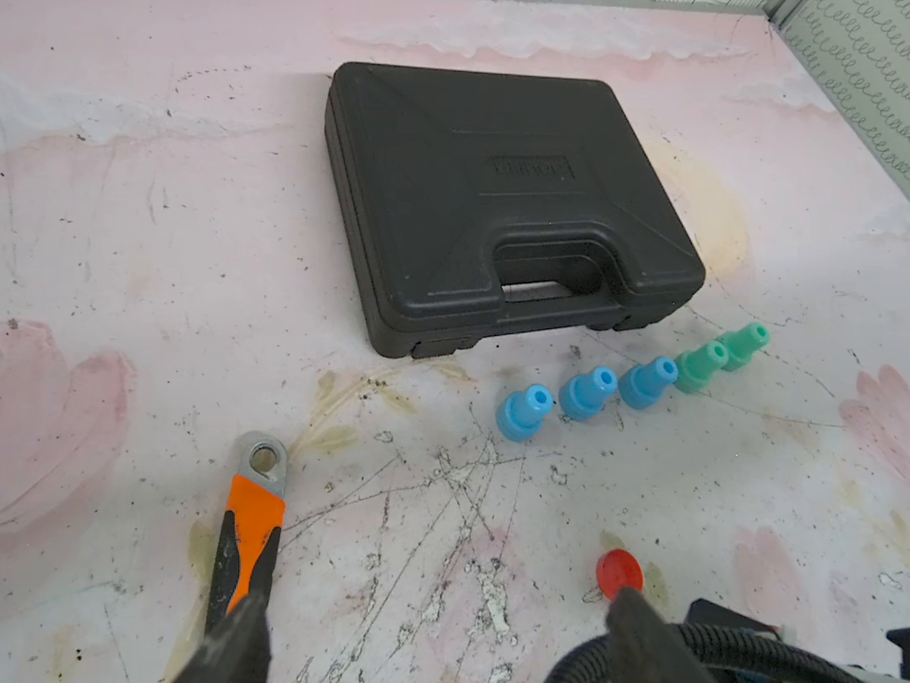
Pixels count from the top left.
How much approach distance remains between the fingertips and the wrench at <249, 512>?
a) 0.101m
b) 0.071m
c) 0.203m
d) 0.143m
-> d
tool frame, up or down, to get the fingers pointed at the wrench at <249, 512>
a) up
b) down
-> b
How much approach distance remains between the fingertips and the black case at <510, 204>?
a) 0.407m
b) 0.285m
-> b
